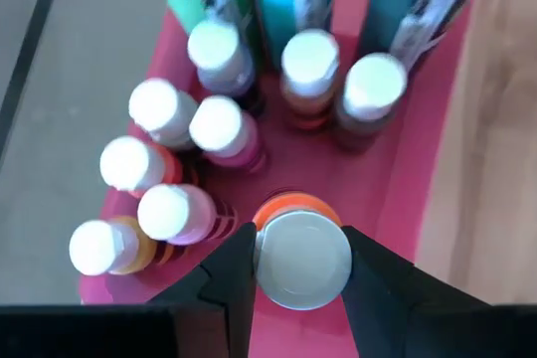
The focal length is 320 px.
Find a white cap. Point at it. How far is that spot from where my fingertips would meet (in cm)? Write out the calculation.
Where the fingertips would meet: pixel (296, 238), depth ≈ 11.0 cm
White cap: pixel (304, 268), depth ≈ 8.7 cm
Ahead = object depth − fingertip depth = 8.7 − 11.0 = -2.3 cm
Right of the fingertips ≈ 0.0 cm
Down from the fingertips ≈ 0.4 cm
Distance = √(ahead² + right² + down²) = √((-2.3)² + 0.0² + 0.4²) = 2.3 cm
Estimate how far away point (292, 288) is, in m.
0.087
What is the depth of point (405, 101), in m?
0.248
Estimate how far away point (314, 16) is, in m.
0.183
